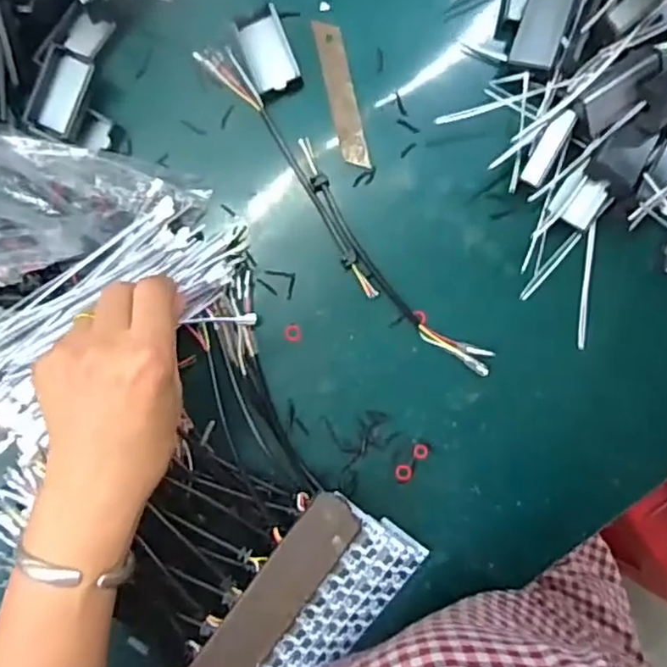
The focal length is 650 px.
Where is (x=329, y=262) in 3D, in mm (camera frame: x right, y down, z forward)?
(-3, -48, 441)

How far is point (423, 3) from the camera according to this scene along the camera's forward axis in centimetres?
43.8

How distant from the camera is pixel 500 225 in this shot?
0.436 meters

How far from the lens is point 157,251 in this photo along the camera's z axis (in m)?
0.405

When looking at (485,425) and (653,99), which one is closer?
(653,99)

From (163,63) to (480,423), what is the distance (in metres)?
0.322

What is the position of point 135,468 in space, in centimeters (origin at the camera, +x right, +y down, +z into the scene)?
(-10.1, 6.9, 33.4)

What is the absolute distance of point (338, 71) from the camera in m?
0.434

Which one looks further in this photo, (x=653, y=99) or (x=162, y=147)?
(x=162, y=147)

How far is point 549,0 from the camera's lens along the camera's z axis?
41.0cm

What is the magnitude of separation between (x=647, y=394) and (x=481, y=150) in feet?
0.652

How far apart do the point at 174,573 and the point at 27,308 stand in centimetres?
18.9

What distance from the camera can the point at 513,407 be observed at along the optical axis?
0.446m

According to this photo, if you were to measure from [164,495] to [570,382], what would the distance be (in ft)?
0.926

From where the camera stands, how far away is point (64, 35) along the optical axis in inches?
16.89

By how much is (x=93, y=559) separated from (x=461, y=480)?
240 millimetres

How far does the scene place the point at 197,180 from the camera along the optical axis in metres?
0.439

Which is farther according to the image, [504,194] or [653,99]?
[504,194]

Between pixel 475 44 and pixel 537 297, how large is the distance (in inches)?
6.76

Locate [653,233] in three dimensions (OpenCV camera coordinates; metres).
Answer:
(0.212, -0.066, 0.432)

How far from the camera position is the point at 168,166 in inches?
17.23
